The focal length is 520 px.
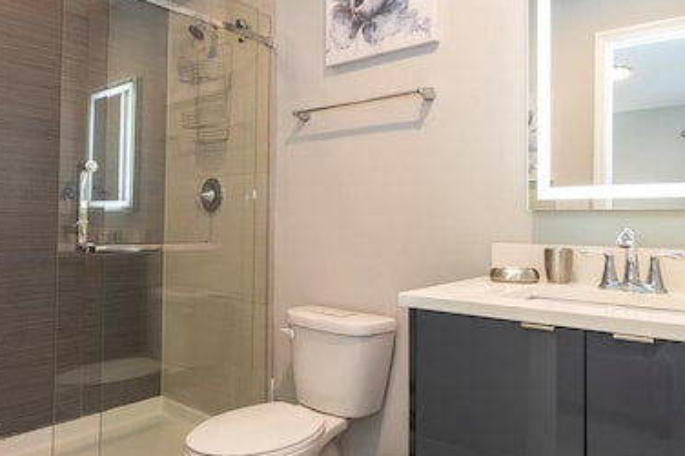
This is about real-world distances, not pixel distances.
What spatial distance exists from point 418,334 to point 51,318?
1802mm

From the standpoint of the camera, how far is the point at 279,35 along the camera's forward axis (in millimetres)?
2314

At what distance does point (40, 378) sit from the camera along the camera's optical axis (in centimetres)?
234

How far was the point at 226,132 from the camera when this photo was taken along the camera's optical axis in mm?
2265

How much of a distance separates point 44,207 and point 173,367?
916mm

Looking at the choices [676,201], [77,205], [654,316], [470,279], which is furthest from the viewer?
[77,205]

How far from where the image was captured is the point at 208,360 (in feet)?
7.47

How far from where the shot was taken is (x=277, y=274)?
2343mm

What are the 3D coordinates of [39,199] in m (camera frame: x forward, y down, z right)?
(2.29, -0.13, -1.35)

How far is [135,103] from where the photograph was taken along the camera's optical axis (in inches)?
81.9

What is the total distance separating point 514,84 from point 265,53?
117 centimetres

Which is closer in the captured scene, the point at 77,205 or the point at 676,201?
the point at 676,201

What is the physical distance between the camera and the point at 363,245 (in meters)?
2.03

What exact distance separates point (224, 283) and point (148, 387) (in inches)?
20.6

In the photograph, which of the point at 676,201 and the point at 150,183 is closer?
the point at 676,201

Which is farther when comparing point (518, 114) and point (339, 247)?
point (339, 247)

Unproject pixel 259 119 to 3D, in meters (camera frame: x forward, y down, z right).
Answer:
(2.34, -0.49, -0.38)

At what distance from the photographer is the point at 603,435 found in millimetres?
1068

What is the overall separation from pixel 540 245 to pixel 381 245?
1.94 ft

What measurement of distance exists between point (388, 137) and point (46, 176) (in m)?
1.54

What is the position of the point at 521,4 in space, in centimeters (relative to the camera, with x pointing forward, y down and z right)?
(163, -71, 57)

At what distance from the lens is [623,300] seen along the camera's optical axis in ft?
4.49

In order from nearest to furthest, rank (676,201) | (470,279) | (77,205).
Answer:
(676,201)
(470,279)
(77,205)
